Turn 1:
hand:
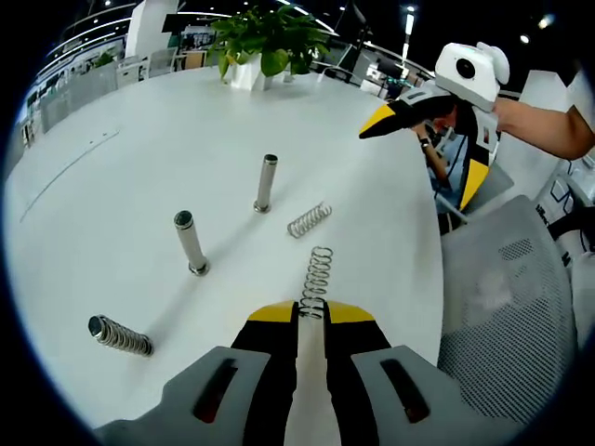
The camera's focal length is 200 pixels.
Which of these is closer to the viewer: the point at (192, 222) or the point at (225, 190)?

The nearer one is the point at (192, 222).

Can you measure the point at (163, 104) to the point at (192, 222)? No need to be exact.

roughly 439 millimeters

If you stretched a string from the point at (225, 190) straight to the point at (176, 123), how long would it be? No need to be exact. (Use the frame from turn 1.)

Best guess: 213 millimeters.

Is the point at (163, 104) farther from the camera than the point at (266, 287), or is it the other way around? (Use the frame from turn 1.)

The point at (163, 104) is the more distant one.

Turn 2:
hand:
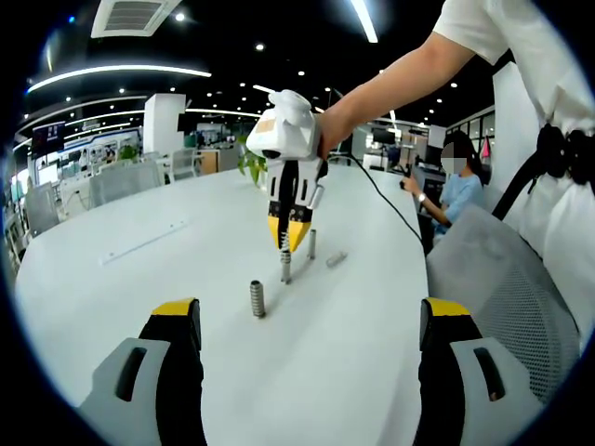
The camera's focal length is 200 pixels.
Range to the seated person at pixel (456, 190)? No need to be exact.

Estimated at 919 millimeters.

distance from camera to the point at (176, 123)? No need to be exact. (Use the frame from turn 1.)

I'd estimate 264 millimeters.

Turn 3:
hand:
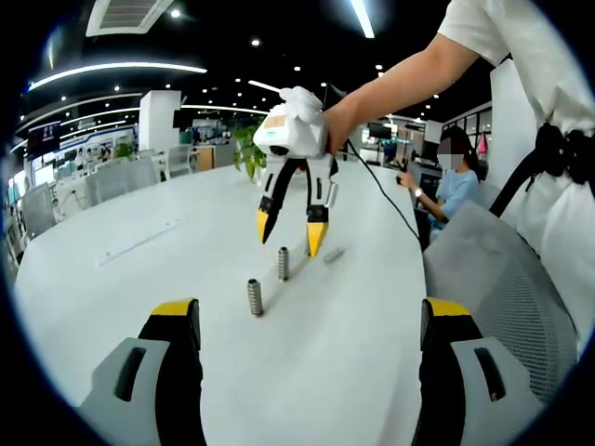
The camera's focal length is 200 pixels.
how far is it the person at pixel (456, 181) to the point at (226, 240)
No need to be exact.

It's about 1183 millimeters.

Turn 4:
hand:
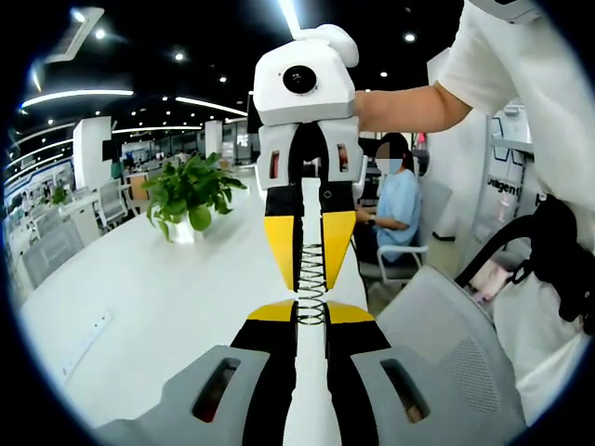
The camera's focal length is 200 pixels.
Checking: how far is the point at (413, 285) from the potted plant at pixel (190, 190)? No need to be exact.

604 millimeters or so.

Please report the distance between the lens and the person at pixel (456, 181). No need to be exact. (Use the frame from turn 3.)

Looks like 895 millimeters.

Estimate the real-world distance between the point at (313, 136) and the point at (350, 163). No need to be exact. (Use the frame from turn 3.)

About 1621 millimeters, straight-line.

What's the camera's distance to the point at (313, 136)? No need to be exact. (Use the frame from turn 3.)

Its depth is about 203 millimeters.

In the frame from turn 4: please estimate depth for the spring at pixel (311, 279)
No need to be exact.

About 118 millimeters.

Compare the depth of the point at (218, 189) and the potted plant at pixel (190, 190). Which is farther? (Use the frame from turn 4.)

The point at (218, 189), it's more distant.

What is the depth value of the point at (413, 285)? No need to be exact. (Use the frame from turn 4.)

278 millimeters or so.

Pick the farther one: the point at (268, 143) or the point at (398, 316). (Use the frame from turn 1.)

That's the point at (268, 143).

